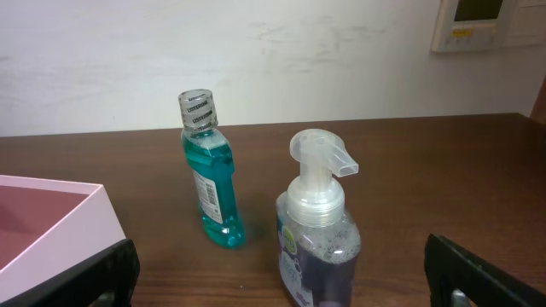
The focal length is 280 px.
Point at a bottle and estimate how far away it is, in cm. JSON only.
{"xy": [319, 235], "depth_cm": 18.6}
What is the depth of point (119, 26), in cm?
52.6
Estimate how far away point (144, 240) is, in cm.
33.0
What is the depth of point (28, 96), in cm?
59.3
